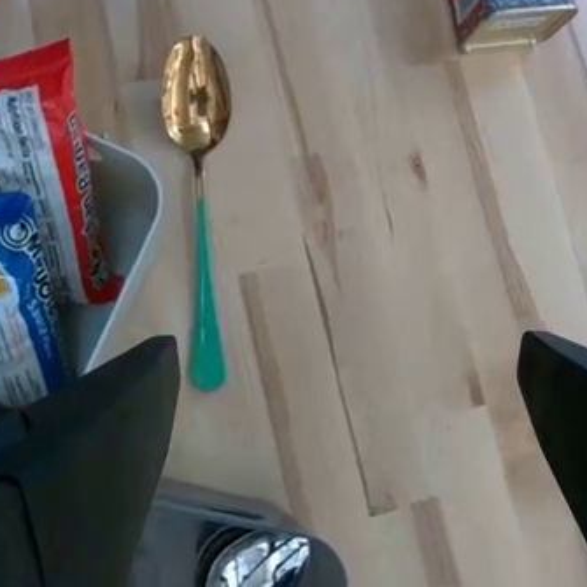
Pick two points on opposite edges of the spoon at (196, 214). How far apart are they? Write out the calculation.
Actual span ≈ 19.8 cm
Edge pixels: (196, 35), (196, 386)
Apparent span = 386 - 35 = 351 px
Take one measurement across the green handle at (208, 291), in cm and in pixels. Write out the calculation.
Actual span ≈ 9.9 cm
Edge pixels: (208, 219), (208, 389)
Apparent span = 389 - 219 = 170 px
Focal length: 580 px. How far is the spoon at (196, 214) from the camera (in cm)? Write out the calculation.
Distance = focal length × actual span / apparent span = 580 × 19.8 / 351 = 32.7 cm
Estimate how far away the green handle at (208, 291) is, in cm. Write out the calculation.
Distance = focal length × actual span / apparent span = 580 × 9.9 / 170 = 33.8 cm
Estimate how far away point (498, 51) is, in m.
0.389
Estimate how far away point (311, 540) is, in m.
0.249
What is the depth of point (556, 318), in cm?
36.9
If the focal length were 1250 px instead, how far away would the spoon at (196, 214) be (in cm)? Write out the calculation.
Distance = focal length × actual span / apparent span = 1250 × 19.8 / 351 = 70.5 cm
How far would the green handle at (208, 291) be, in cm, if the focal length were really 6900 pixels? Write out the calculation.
Distance = focal length × actual span / apparent span = 6900 × 9.9 / 170 = 401.8 cm
